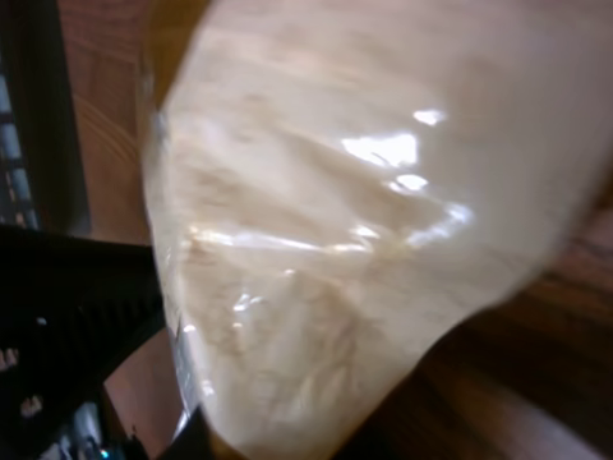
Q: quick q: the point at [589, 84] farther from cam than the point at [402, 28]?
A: no
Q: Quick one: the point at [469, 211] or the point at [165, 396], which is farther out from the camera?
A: the point at [165, 396]
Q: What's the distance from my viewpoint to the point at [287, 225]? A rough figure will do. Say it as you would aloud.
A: eleven centimetres
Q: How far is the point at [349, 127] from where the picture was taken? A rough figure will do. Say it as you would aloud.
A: ten centimetres
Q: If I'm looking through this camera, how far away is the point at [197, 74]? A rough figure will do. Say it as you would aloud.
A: fifteen centimetres
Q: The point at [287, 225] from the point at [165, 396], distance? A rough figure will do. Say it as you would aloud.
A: twenty-six centimetres
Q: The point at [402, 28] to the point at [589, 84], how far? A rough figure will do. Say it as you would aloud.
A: four centimetres
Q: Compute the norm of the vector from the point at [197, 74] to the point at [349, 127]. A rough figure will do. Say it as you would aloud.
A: eight centimetres
